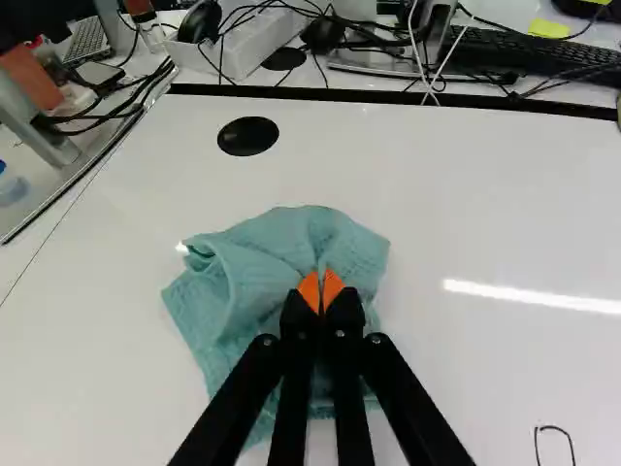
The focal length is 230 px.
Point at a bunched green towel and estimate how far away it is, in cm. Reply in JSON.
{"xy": [281, 253], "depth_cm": 19.9}
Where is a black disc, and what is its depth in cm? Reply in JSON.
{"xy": [246, 136], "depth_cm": 32.8}
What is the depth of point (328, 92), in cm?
37.5
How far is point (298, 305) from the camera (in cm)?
14.3
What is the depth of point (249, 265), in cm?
18.4
